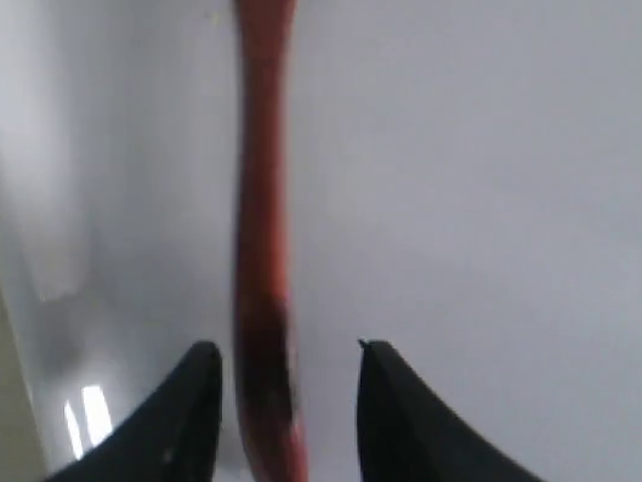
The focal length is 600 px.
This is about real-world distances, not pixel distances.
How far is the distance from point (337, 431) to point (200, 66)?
8.9cm

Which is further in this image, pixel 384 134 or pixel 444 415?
pixel 384 134

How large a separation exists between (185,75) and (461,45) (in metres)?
0.059

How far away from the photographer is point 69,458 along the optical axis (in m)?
0.133

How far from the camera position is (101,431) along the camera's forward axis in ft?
0.439

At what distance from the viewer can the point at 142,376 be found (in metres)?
0.135

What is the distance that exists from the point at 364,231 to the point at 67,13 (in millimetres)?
76

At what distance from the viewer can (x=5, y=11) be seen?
114mm

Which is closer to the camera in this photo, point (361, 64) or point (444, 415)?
point (444, 415)

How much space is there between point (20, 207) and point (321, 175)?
0.206ft

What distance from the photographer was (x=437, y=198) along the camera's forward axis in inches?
5.28

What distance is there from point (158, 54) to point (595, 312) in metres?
0.114

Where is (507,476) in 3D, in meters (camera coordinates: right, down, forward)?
(0.023, 0.029, 0.075)

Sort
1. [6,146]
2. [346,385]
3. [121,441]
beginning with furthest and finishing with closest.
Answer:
[346,385] → [6,146] → [121,441]

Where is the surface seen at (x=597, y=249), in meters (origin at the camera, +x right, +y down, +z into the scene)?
(0.063, 0.002, 0.140)

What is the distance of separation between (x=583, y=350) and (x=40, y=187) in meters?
0.127

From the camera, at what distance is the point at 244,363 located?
0.128 m

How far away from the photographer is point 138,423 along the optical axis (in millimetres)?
84

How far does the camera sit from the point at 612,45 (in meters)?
0.131

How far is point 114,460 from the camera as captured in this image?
0.075 metres

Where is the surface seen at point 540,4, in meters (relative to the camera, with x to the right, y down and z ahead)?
(0.046, -0.050, 0.127)

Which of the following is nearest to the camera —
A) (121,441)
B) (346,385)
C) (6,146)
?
(121,441)

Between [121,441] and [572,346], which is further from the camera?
[572,346]
